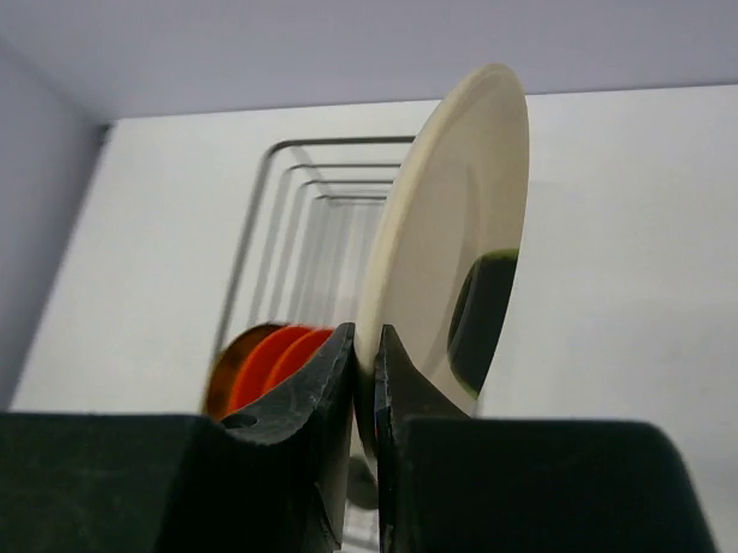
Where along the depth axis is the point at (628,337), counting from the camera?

approximately 439 mm

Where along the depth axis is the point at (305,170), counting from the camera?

approximately 621 mm

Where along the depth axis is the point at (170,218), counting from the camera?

approximately 673 mm

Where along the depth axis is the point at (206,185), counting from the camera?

approximately 671 mm

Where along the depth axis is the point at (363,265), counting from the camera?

approximately 551 mm

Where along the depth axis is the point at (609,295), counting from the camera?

approximately 455 mm

